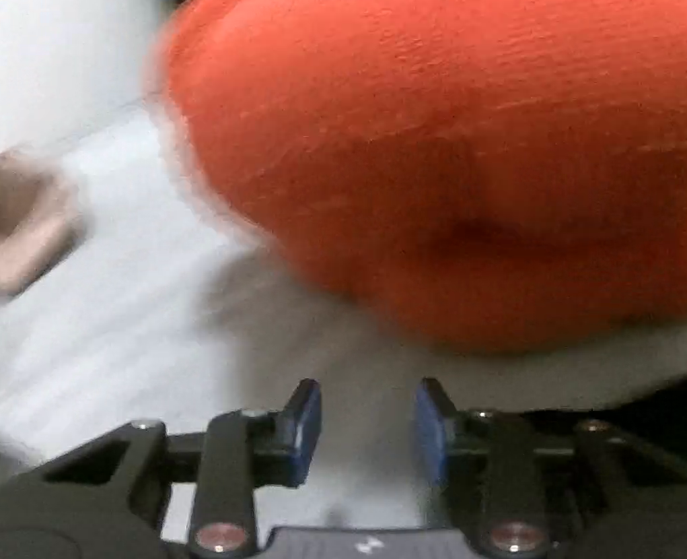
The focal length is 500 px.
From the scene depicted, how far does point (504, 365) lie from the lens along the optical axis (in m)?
0.254

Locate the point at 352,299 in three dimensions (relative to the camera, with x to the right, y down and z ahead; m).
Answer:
(0.006, 0.013, 0.321)

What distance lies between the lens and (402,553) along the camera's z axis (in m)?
0.059

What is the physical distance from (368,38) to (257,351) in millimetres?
199

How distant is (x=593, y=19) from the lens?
120 mm

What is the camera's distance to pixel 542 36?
4.90 inches

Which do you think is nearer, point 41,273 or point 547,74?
point 547,74

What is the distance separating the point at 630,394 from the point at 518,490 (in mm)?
186

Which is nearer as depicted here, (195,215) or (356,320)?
(356,320)

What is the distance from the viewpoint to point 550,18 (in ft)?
0.406

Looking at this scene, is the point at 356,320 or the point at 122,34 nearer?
the point at 356,320

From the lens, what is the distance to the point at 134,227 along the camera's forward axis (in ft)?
1.541

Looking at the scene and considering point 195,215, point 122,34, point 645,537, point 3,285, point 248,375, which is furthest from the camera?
point 122,34

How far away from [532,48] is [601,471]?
11.2 centimetres

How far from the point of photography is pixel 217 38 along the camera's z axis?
7.18 inches

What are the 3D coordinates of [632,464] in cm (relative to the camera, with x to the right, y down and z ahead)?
(5.8, 3.8, 8.5)

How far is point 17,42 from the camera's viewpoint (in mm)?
1337

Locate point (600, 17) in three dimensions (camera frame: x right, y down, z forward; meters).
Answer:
(0.075, -0.078, 0.119)

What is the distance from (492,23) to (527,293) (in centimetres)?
12.3

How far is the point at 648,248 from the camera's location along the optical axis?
0.660 feet

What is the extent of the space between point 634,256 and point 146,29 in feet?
7.725

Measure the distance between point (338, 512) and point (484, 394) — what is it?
9.4cm

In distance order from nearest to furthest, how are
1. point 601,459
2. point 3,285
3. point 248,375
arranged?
1. point 601,459
2. point 248,375
3. point 3,285
